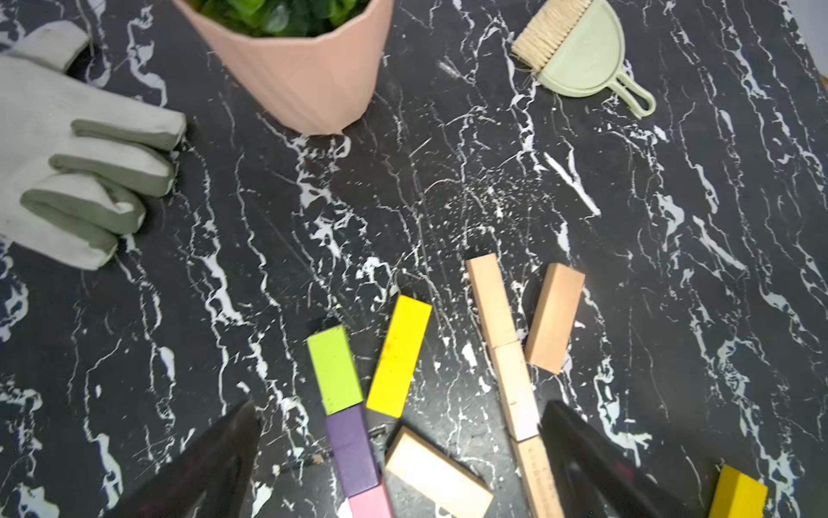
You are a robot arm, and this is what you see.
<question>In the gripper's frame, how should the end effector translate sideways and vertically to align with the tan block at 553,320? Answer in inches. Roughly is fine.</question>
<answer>5 inches to the right / 3 inches down.</answer>
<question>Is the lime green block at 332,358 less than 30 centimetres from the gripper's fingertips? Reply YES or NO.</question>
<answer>YES.</answer>
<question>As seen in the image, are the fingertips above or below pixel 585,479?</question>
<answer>Above.</answer>
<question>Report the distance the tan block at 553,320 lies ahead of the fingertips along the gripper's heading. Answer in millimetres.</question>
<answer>Roughly 146 millimetres.</answer>
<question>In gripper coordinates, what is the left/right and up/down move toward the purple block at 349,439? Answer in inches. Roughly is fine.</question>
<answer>2 inches to the left / 6 inches down.</answer>
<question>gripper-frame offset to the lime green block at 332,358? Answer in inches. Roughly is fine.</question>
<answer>2 inches to the left / 4 inches down / 4 inches forward.</answer>
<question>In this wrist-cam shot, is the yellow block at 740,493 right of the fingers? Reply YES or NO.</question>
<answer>YES.</answer>
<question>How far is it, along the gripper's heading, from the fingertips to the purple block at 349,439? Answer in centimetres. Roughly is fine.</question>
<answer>Roughly 8 centimetres.</answer>
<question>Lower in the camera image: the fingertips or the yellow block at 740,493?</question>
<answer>The yellow block at 740,493.</answer>
